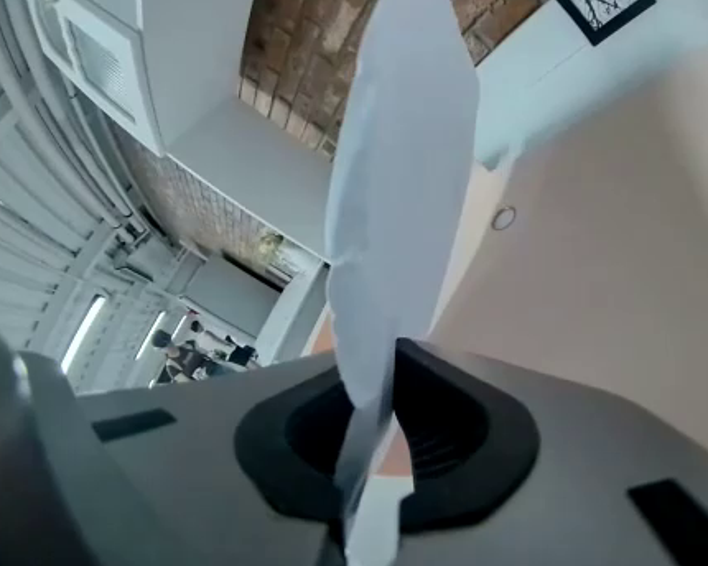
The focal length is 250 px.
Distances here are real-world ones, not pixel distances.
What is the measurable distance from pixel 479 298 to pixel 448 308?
0.037 m

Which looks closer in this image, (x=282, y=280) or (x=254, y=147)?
(x=254, y=147)

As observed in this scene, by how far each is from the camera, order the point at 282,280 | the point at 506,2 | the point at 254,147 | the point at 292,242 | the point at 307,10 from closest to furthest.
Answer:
1. the point at 506,2
2. the point at 307,10
3. the point at 254,147
4. the point at 292,242
5. the point at 282,280

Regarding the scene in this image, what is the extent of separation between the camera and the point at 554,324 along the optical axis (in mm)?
128

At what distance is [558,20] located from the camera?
0.451 ft

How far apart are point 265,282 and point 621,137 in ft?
8.924

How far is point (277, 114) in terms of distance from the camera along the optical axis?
2.023 ft

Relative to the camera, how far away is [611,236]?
10.6 centimetres

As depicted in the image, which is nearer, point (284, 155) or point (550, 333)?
point (550, 333)

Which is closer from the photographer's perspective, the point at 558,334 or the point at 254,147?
the point at 558,334

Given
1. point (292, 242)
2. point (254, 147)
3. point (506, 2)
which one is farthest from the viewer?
point (292, 242)

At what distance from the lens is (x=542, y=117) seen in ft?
0.671

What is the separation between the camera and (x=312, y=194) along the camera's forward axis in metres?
0.579

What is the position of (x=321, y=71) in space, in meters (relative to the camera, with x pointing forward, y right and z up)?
(0.445, -0.094, 0.472)

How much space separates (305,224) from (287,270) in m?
1.463

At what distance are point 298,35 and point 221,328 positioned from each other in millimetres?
2566

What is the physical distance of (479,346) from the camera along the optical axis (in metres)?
0.176

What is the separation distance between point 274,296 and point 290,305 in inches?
51.92

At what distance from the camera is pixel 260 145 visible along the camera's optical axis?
540mm

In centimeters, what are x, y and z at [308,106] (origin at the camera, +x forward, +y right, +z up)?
(55.0, -13.6, 45.2)

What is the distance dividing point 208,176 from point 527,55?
637 mm

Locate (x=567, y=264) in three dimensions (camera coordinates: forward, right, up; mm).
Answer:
(132, 142, 6)

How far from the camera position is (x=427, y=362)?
9.3 cm
